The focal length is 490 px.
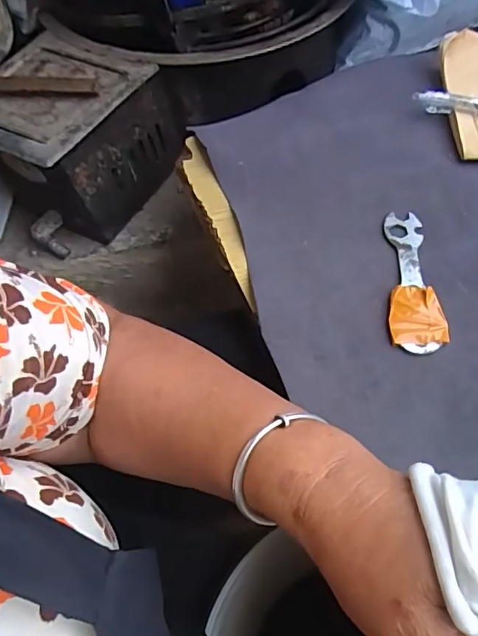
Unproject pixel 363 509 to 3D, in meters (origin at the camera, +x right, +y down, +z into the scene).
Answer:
(0.049, 0.074, 0.177)

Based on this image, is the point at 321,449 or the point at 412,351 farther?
the point at 412,351

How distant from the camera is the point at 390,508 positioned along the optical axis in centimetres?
17.2

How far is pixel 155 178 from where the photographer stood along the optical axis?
553 millimetres

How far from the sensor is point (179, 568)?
1.186ft

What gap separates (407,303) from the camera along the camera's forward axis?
32.4cm

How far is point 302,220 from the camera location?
37.9 centimetres

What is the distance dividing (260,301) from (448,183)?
0.641 ft

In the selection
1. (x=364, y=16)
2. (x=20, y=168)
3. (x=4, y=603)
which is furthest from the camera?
(x=364, y=16)

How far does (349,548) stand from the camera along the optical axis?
172mm

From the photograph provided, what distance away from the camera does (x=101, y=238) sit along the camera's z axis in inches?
20.64

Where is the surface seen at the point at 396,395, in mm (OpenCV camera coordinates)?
(101, 50, 292)

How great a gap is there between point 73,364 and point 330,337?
152mm

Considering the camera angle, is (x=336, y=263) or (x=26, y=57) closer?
(x=336, y=263)

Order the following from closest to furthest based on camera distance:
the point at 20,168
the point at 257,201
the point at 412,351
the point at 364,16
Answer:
the point at 412,351
the point at 257,201
the point at 20,168
the point at 364,16

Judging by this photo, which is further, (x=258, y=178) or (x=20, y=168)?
(x=20, y=168)

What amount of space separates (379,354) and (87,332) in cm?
17.2

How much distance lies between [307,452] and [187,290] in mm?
393

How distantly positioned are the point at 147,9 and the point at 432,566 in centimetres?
51.3

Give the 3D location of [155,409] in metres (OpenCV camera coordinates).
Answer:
(-0.039, 0.049, 0.261)

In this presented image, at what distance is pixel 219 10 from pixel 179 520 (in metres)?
0.45

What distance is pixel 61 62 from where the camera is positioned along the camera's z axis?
50.5 cm

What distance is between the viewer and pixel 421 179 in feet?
1.31
